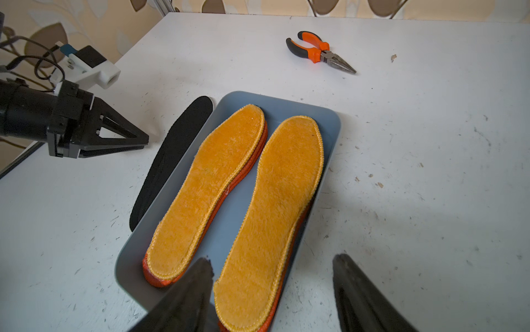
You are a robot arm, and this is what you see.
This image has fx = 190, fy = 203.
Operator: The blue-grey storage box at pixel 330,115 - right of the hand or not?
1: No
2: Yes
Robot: 2
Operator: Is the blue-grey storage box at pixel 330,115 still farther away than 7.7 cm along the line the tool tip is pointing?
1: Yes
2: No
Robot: 1
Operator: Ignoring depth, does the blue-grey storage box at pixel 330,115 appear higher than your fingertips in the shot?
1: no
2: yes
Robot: 2
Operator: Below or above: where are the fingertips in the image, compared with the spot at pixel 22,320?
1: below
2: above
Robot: 2
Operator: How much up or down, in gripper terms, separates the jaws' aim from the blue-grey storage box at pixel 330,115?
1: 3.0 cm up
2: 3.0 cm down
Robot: 1
